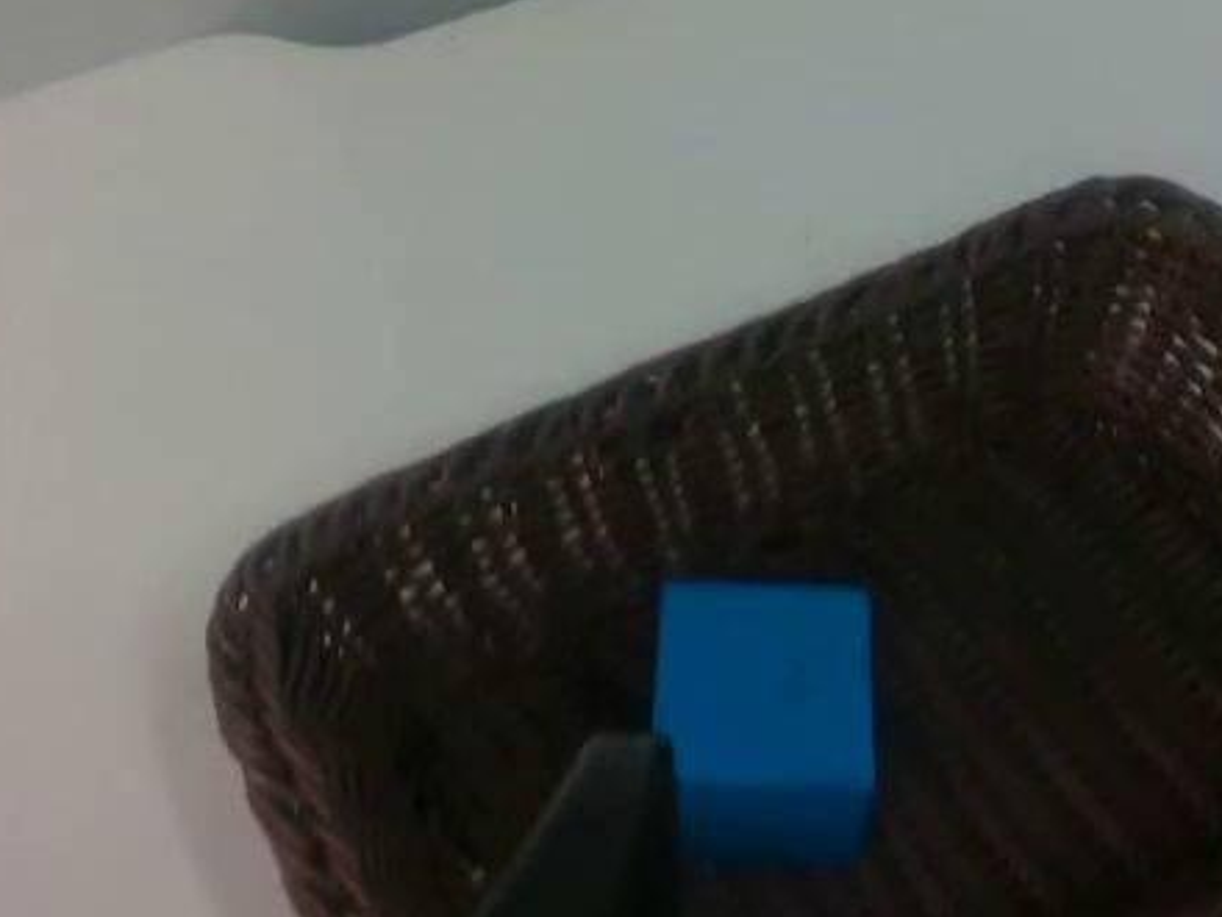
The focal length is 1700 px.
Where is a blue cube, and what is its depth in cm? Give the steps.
Pixel: (762, 668)
Opposite edges: (765, 584), (765, 865)
Size in pixels = 865 − 584 = 281 px
Physical size ≈ 6.9 cm
Depth = focal length × physical size ÷ size in pixels = 1700 × 6.9 ÷ 281 = 41.7 cm
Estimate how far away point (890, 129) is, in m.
0.573
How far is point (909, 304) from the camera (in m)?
0.447
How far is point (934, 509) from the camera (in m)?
0.472
